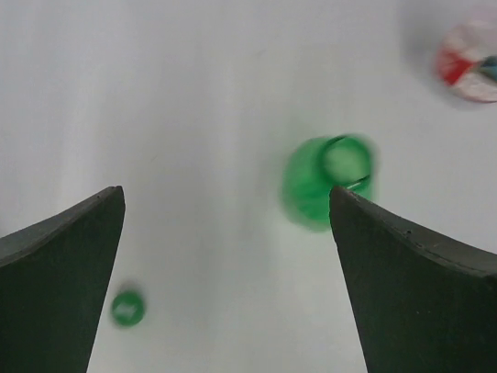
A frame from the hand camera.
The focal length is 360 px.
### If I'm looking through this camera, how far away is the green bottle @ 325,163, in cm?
19.0 cm

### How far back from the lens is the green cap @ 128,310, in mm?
314 mm

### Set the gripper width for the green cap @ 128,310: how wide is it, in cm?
2.9 cm

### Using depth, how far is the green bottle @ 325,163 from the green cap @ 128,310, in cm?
22.9 cm

